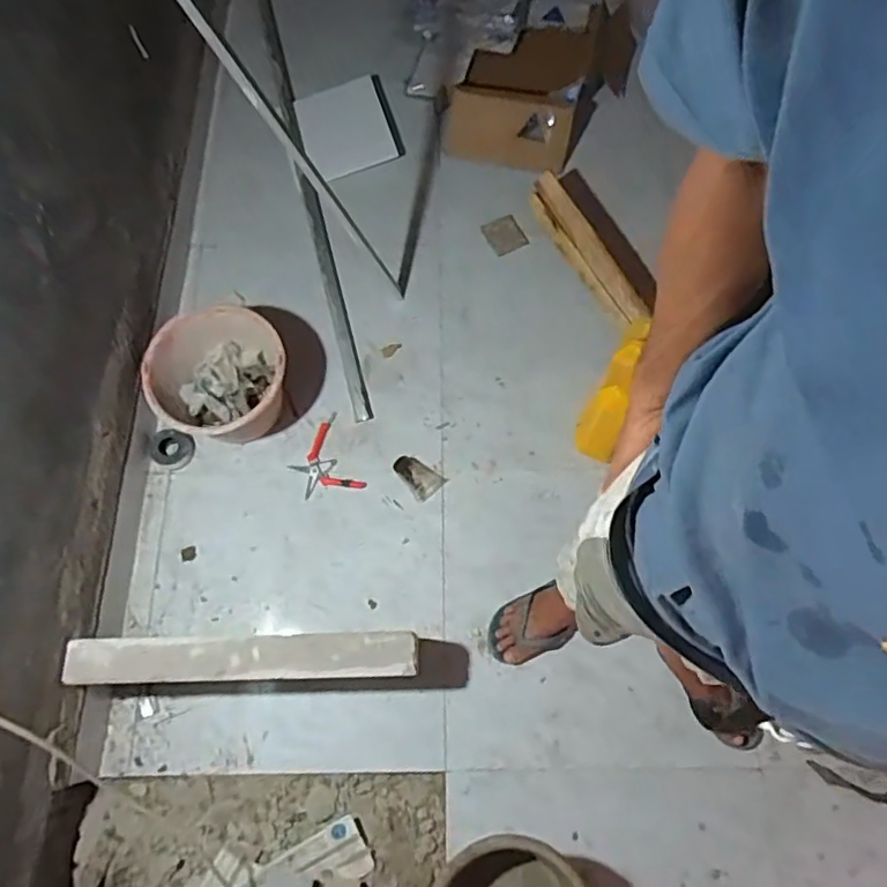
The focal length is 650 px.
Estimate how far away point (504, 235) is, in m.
1.644
